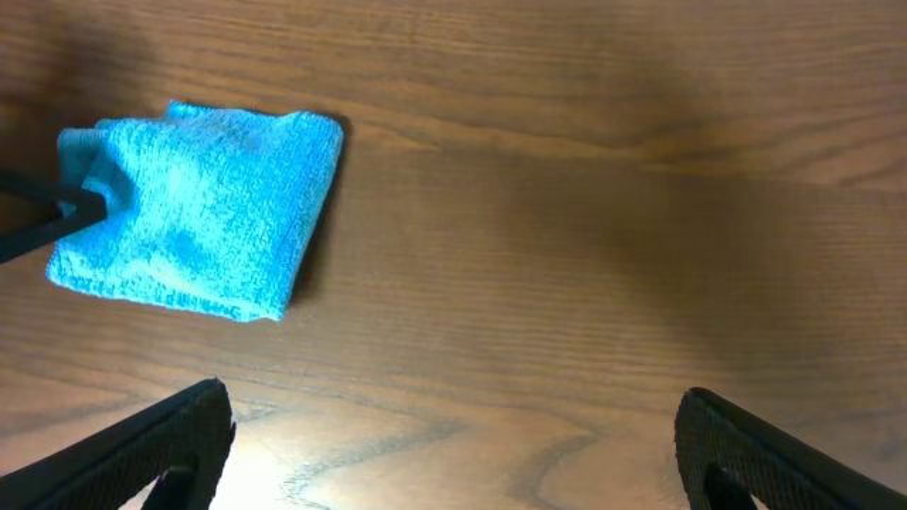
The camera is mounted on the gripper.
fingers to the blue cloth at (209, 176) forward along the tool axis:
7.4 in
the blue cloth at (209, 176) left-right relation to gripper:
Left
